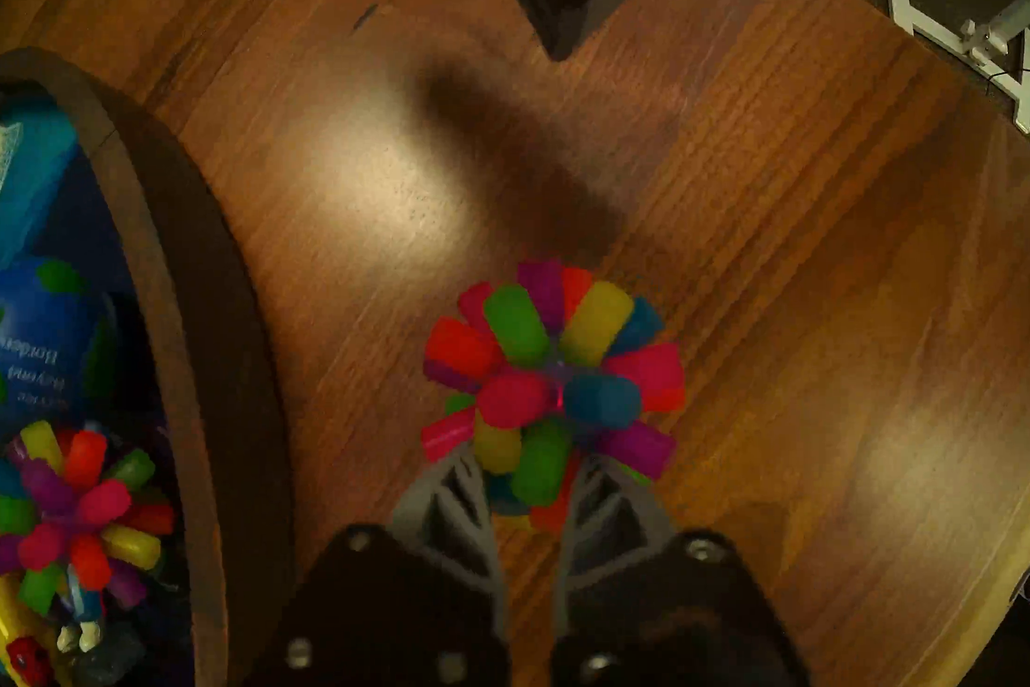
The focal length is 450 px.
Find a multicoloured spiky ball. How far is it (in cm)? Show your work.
Location: (553, 369)
Edge pixels: (429, 338), (671, 454)
Apparent size = √((671 − 429)² + (454 − 338)²) = 268 px
True size ≈ 6.6 cm
Depth = focal length × true size / apparent size = 450 × 6.6 / 268 = 11.1 cm
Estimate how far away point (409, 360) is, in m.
0.171
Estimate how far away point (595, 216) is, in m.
0.171
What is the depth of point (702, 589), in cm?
6.9
